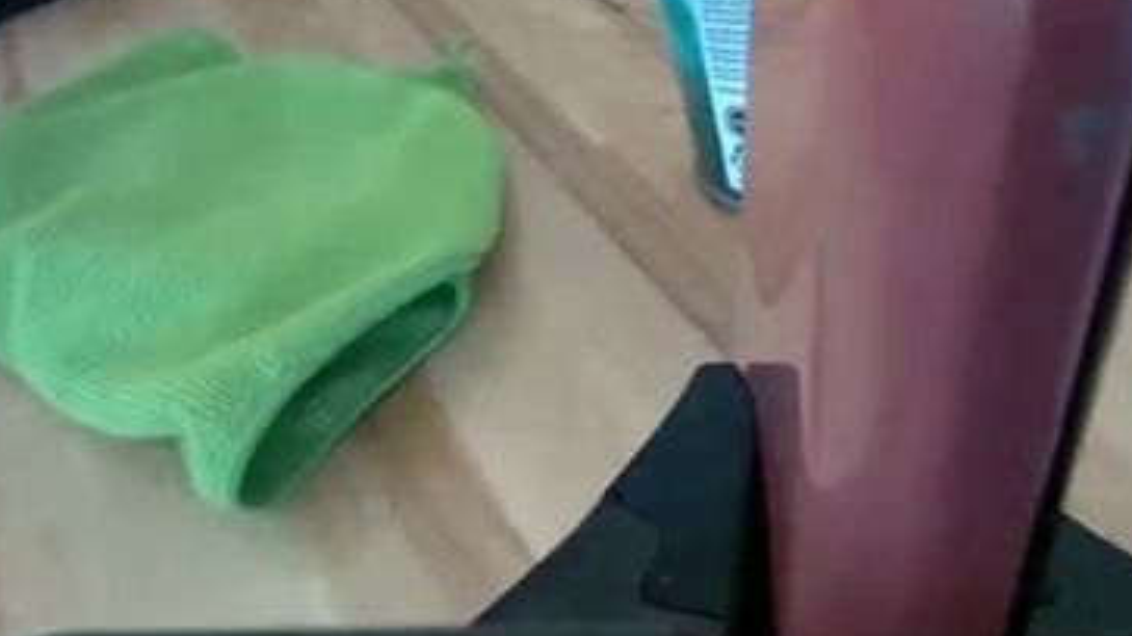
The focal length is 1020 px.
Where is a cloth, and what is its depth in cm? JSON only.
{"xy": [194, 235], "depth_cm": 30.0}
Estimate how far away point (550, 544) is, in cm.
24.1
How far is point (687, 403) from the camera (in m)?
0.093
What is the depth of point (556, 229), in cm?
32.8
